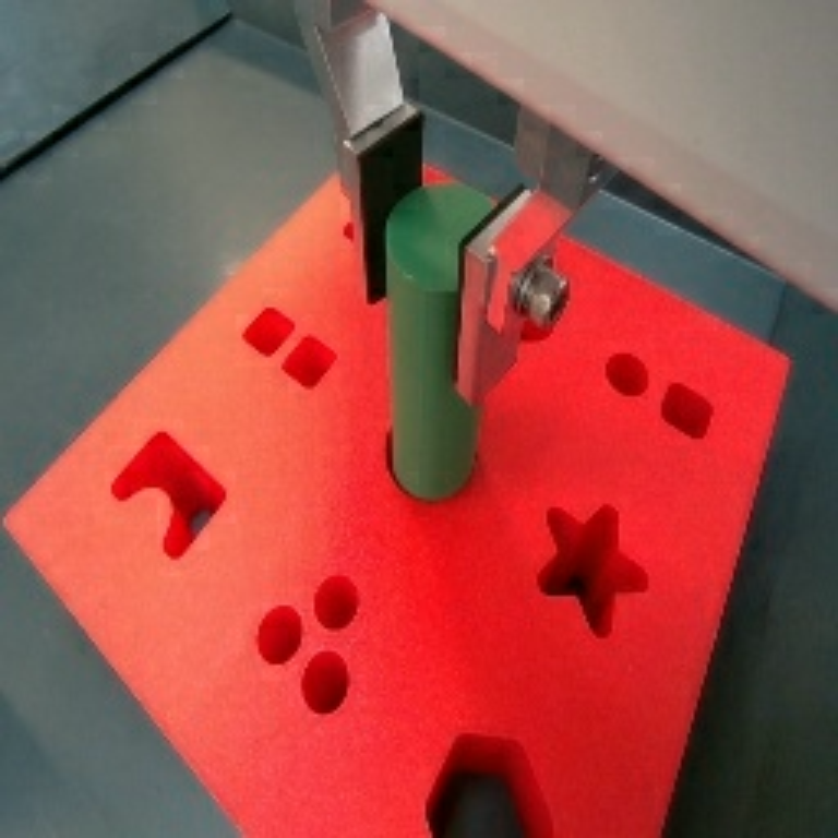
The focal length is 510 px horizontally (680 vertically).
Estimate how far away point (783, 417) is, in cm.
24.0
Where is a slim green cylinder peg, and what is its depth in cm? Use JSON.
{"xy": [433, 430], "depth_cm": 16.7}
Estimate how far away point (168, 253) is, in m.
0.34
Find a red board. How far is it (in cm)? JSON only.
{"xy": [319, 643], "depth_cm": 16.9}
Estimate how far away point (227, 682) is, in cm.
16.4
